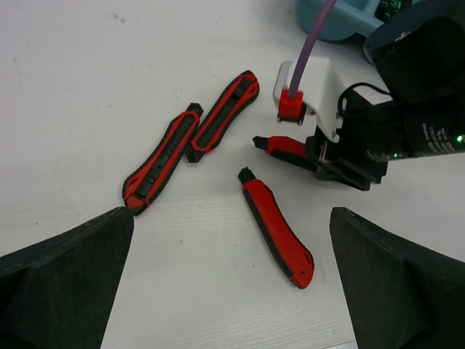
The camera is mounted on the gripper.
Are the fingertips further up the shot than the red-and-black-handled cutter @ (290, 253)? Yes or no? yes
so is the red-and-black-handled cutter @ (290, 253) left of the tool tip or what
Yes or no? no
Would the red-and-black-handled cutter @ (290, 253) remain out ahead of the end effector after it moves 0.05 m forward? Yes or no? yes
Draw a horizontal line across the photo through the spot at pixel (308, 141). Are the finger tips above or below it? below
